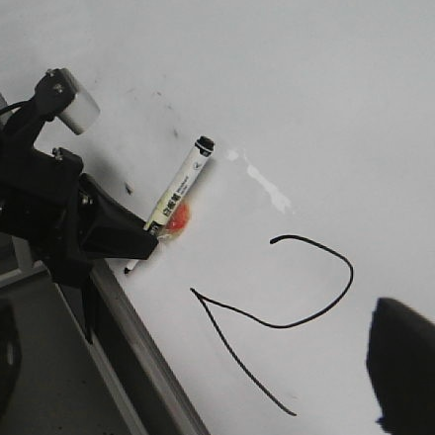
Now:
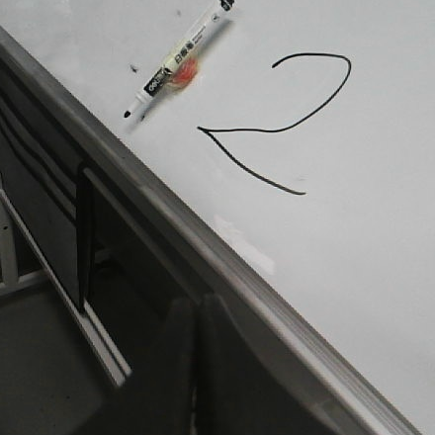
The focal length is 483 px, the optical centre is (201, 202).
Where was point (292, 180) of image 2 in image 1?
[284, 393]
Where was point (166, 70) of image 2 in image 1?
[157, 225]
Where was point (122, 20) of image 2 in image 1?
[116, 120]
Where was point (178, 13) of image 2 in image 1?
[175, 133]
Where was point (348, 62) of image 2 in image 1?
[350, 268]
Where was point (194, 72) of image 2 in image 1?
[186, 218]
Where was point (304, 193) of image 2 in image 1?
[295, 414]
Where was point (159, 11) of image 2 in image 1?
[155, 123]
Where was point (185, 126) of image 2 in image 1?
[178, 281]
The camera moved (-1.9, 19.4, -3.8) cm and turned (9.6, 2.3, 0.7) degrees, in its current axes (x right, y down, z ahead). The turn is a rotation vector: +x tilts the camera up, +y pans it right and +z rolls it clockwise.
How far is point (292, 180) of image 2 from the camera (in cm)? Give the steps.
Match in image 1: (284, 393)
Lens distortion: small
Without the rotation = (284, 393) rotated by (-9.6, -2.3, -0.7) degrees = (273, 492)
Disparity in y = 492 − 180 = 312 px
Pixels from centre = 492 − 202 = 290 px
Depth = (focal length × move down − pixels from centre × move ahead) ÷ disparity = (483 × 19.4 − 290 × (-3.8)) ÷ 312 = (9370.2 − (-1102)) ÷ 312 = 10472.2 ÷ 312 = 33.6 cm
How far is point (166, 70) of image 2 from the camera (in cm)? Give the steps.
Match in image 1: (157, 225)
Lens distortion: small
Without the rotation = (157, 225) rotated by (-9.6, -2.3, -0.7) degrees = (137, 309)
Disparity in y = 309 − 70 = 239 px
Pixels from centre = 309 − 202 = 107 px
Depth = (focal length × move down − pixels from centre × move ahead) ÷ disparity = (483 × 19.4 − 107 × (-3.8)) ÷ 239 = (9370.2 − (-406.6)) ÷ 239 = 9776.8 ÷ 239 = 40.9 cm
